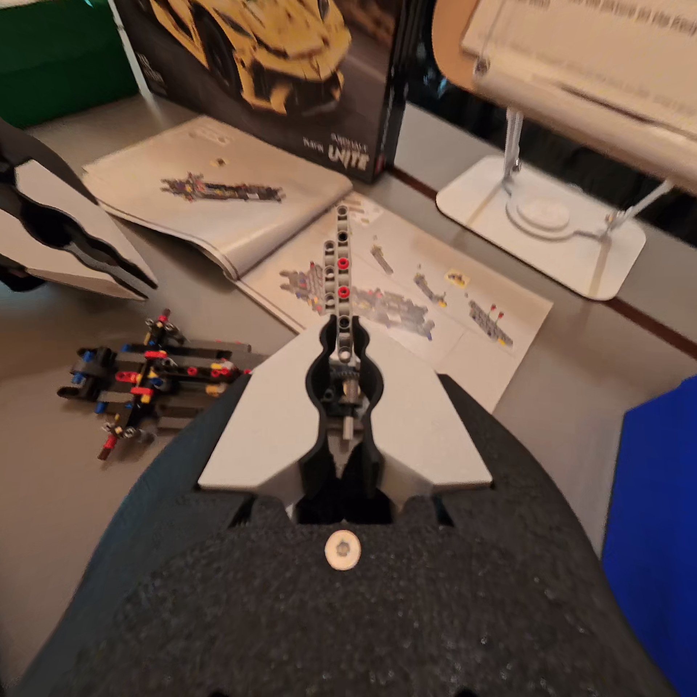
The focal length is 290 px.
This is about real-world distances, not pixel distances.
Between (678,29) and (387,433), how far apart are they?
0.315 meters

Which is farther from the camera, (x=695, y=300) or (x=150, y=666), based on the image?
(x=695, y=300)

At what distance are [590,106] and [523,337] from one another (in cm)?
17.6

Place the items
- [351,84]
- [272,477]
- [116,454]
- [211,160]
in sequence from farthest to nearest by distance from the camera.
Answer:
[211,160] > [351,84] > [116,454] > [272,477]

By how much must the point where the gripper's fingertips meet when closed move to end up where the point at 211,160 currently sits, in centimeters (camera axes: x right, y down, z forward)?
(-17.5, -22.6, 22.3)

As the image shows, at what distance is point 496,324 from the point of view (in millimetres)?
282

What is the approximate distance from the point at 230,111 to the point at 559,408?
52.4 centimetres

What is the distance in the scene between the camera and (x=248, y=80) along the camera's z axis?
1.152ft

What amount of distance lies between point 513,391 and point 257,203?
12.55 inches

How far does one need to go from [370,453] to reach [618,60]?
0.316 meters

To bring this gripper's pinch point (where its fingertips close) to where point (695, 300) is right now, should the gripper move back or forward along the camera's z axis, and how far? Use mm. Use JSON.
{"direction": "forward", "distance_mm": 165}

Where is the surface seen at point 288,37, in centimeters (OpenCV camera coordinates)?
(-6.1, -31.6, 29.8)

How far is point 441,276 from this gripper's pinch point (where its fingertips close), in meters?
0.192

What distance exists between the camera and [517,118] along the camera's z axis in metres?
0.299

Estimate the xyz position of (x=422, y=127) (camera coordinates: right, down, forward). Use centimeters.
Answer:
(11.5, -34.1, 45.3)

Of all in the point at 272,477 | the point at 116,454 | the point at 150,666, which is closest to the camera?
the point at 150,666

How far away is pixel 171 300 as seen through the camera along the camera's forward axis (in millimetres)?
273

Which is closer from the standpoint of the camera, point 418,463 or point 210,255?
point 418,463

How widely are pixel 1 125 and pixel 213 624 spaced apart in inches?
12.29

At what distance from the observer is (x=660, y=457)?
19.2 centimetres

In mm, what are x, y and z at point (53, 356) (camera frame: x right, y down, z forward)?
(-241, 6, 239)

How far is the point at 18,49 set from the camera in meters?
0.336

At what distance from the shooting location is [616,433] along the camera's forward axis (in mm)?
240

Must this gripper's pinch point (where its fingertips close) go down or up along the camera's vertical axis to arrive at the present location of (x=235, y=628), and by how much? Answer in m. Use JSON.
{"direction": "down", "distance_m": 0.055}

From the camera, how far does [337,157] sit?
367 mm

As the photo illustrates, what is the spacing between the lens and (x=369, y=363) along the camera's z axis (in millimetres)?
101
